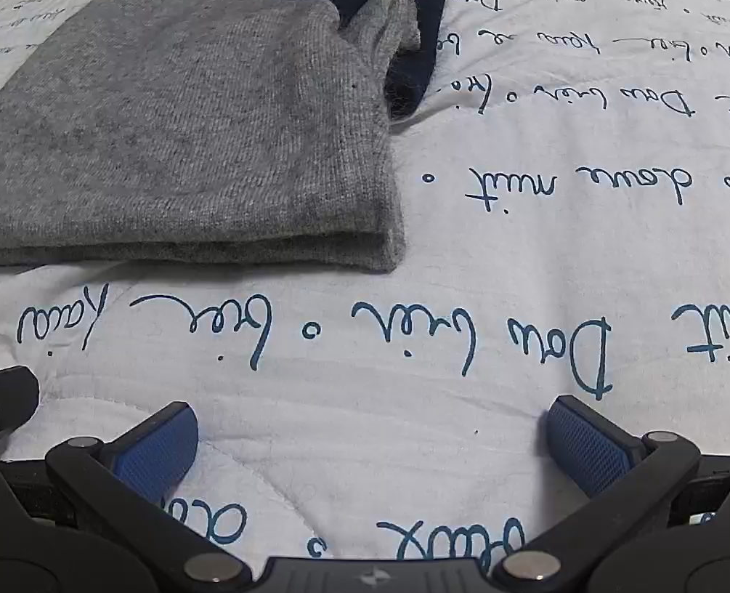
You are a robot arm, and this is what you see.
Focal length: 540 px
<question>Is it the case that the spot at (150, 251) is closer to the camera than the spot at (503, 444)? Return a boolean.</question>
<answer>False</answer>
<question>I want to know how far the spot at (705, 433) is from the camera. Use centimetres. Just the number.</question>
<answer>12.5</answer>
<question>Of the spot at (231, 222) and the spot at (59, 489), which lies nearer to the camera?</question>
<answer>spot at (59, 489)</answer>
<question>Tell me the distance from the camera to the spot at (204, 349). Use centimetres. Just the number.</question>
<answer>15.5</answer>
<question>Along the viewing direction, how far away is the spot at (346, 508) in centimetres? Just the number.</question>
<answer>12.6</answer>
